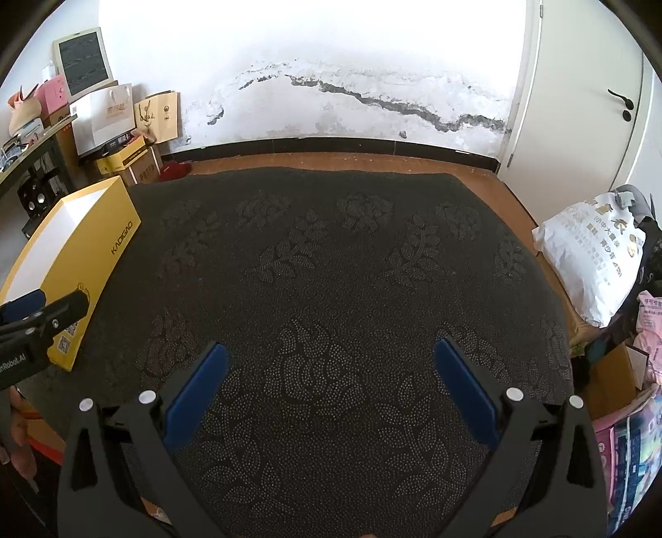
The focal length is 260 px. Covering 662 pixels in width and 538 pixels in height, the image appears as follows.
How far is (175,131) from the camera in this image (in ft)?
4.113

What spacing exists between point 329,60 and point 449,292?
1478 mm

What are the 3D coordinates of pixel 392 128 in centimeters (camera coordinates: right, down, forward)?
(38.3, -91.0, 140.3)

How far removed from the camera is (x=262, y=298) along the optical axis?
28.1 cm

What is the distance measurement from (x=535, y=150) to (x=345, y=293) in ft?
5.366

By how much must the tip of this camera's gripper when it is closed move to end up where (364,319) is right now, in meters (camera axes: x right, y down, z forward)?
(0.033, 0.014, 0.136)

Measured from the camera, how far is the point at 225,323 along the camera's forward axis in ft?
0.846

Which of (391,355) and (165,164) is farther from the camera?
(165,164)

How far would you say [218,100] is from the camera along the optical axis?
1.225 m

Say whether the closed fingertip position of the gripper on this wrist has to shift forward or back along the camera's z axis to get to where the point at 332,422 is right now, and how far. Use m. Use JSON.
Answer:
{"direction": "forward", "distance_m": 0.066}

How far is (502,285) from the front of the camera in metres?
0.294

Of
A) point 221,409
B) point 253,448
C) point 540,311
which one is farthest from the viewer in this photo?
point 540,311

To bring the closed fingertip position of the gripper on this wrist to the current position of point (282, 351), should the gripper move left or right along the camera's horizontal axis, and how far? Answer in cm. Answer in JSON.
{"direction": "left", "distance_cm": 5.0}

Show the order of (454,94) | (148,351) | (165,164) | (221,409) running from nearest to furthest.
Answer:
(221,409)
(148,351)
(454,94)
(165,164)

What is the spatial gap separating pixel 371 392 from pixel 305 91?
1574mm

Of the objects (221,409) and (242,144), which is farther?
(242,144)

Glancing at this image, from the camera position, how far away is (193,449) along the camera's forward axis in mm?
165

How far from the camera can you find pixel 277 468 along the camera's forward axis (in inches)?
6.47

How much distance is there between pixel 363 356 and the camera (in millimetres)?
238

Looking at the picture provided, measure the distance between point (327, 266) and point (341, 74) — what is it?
55.73 inches

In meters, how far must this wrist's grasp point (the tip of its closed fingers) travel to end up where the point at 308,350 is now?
0.122

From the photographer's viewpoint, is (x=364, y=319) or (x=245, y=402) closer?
(x=245, y=402)

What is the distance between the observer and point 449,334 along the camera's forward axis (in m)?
0.252

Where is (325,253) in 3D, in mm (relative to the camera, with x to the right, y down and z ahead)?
(-9, -23, 326)

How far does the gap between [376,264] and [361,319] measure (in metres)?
0.082

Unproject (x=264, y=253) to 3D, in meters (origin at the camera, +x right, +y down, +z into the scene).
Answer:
(-0.089, -0.023, 0.325)

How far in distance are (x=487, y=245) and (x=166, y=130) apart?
5.895 ft
